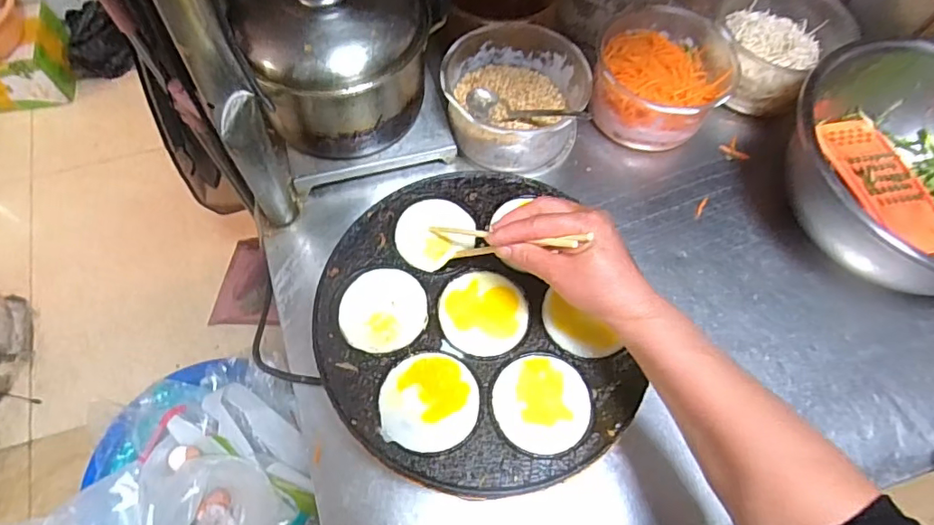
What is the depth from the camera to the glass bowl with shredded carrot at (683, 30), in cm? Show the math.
Opposite edges: (593, 78), (738, 78)
Actual size parallel to the image plane ≈ 19.2 cm
Apparent size = 738 − 593 = 145 px
Focal length ≈ 530 px
Depth = focal length × actual size ÷ apparent size = 530 × 19.2 ÷ 145 = 70.2 cm
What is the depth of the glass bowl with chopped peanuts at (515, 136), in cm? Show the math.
Opposite edges: (439, 86), (592, 86)
Actual size parallel to the image plane ≈ 19.4 cm
Apparent size = 592 − 439 = 153 px
Depth = focal length × actual size ÷ apparent size = 530 × 19.4 ÷ 153 = 67.2 cm
